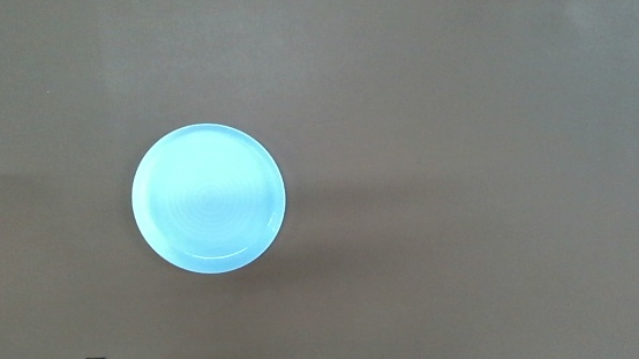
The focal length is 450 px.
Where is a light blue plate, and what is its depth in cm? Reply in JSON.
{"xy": [207, 191], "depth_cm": 54.9}
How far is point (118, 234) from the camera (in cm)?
56.1
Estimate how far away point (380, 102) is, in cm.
53.9
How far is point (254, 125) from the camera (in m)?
0.539
